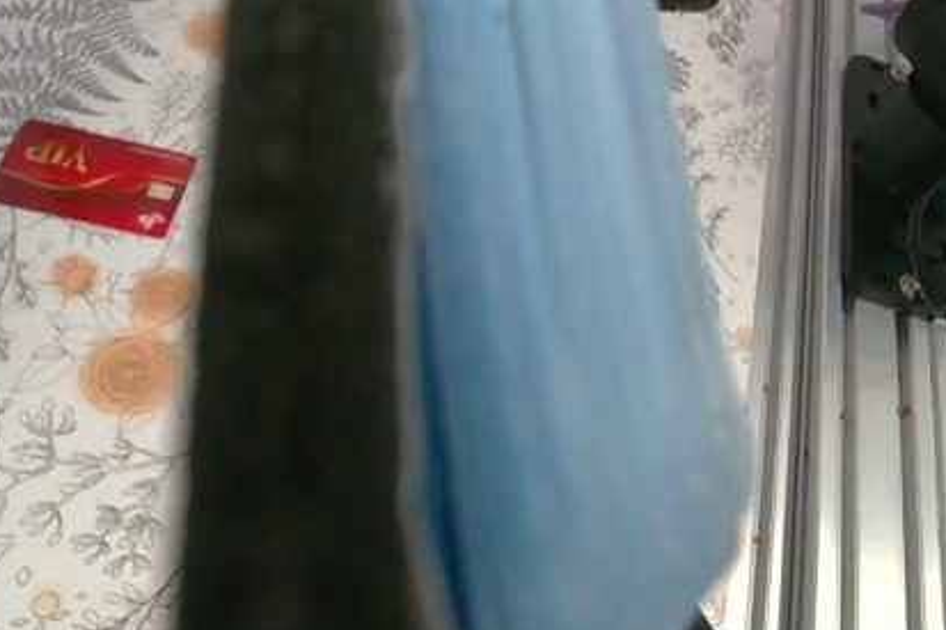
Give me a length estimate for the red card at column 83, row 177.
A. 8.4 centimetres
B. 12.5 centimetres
A.
